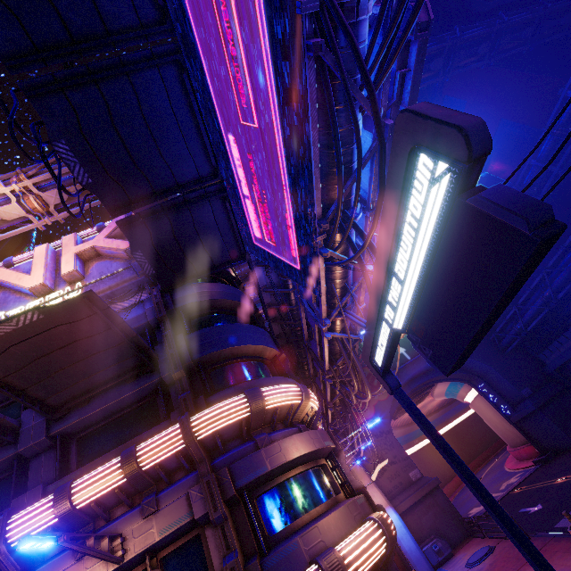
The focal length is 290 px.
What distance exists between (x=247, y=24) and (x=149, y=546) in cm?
1268

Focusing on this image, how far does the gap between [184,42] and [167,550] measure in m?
13.6

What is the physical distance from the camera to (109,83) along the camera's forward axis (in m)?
7.92

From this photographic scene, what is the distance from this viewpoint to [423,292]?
3605mm

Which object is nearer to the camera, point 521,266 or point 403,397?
point 521,266

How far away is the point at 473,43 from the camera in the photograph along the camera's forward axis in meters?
23.1

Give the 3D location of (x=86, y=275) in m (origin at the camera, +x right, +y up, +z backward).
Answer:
(-9.58, 0.49, -13.71)

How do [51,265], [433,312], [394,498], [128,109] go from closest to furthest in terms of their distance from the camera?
[433,312]
[128,109]
[51,265]
[394,498]

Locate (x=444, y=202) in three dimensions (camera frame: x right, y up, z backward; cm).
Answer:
(157, 81, -281)

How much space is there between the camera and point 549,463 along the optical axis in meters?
26.3

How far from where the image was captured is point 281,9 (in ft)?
16.5

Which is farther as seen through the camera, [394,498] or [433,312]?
[394,498]

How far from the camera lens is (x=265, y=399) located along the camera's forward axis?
31.9ft

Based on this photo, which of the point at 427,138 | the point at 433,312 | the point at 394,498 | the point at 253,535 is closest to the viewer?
the point at 427,138

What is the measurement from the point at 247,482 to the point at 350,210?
8.57 meters

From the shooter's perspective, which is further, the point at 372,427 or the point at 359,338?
the point at 372,427

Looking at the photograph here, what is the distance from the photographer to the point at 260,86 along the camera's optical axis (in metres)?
6.41

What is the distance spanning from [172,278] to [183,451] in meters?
7.17

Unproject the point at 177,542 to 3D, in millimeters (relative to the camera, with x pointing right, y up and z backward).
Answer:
(-3049, -7241, -8031)

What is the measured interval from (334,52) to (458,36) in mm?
24336

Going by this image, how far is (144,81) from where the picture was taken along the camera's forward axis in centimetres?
821

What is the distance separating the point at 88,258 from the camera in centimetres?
1432

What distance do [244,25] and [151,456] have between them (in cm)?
1100
